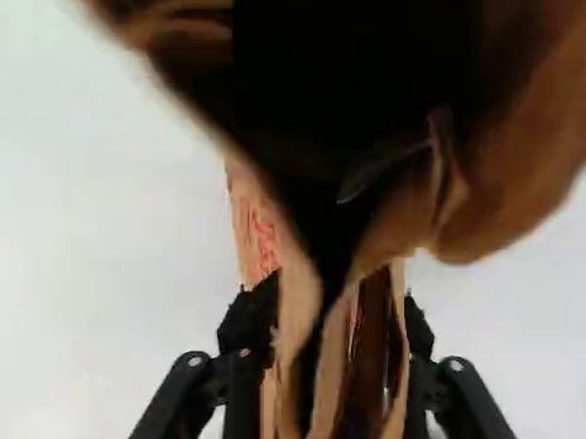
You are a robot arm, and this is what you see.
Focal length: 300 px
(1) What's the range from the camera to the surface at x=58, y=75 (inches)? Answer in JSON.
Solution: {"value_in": 13.8}
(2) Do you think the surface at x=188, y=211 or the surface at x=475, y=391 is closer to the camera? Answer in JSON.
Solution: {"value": "surface at x=475, y=391"}
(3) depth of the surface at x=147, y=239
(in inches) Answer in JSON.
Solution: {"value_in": 17.0}
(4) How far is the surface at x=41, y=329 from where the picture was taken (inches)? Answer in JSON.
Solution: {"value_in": 21.4}
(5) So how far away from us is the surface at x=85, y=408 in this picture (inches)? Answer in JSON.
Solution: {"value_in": 25.1}
